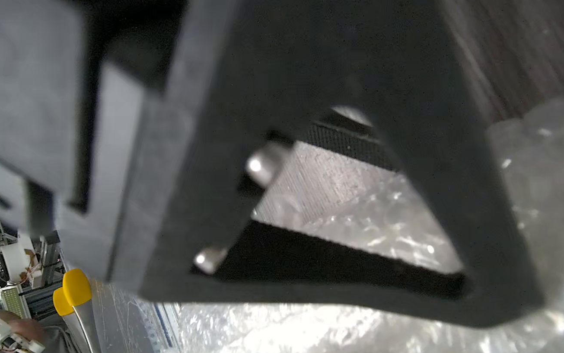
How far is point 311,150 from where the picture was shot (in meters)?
0.18

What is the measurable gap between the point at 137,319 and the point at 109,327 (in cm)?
18.9

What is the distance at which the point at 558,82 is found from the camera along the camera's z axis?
0.10 metres

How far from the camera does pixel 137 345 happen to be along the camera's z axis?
46.9cm

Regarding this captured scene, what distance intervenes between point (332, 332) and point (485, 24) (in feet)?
0.39

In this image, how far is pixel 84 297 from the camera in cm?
60.4

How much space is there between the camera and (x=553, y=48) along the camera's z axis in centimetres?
9.8

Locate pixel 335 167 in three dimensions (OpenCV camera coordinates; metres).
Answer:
(0.031, -0.004, 0.166)

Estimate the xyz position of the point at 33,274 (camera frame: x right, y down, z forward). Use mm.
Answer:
(-771, 290, 920)

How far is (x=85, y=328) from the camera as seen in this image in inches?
23.96

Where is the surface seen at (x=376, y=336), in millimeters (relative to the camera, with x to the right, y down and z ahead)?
(30, 47, 86)

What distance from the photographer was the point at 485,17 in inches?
4.38

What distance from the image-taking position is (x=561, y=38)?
3.82 inches

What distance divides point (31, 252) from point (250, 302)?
3.907ft

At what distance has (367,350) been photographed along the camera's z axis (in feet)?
0.29
